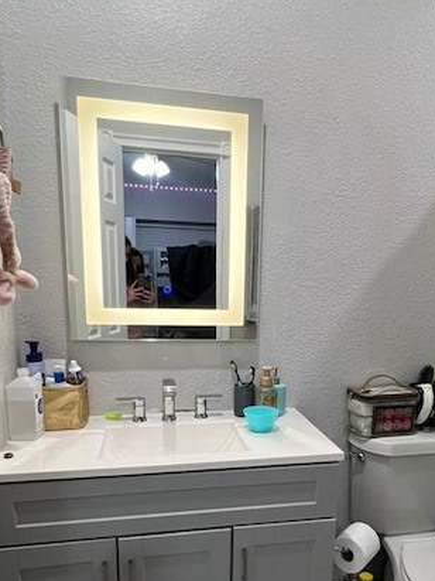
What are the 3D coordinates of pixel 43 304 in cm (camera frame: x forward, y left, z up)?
(166, 55, -7)

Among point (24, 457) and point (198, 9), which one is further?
point (198, 9)

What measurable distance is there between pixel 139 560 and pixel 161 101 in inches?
53.5

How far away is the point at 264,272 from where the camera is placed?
1754 mm

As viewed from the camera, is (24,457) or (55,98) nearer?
(24,457)

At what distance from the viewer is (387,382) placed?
179cm

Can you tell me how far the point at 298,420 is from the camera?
1.63 m

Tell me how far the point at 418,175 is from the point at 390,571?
1452mm

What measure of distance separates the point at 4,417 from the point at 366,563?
1175 millimetres

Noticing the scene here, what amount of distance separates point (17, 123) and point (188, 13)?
0.62m

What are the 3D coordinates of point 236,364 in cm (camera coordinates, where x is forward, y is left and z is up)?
(174, -7, -27)

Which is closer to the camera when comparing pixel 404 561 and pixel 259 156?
pixel 404 561

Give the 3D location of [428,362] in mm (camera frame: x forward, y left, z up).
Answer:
(1840, -824, -288)

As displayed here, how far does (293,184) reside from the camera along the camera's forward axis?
1.76m

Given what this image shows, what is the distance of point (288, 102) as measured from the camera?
1.76 m

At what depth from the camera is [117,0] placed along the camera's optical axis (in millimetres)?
1682

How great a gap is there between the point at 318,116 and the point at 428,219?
532 mm

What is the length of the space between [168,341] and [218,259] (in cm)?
32

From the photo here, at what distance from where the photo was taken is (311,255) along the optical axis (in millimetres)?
1771

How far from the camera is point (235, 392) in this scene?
1.69m

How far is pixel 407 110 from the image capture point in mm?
1813
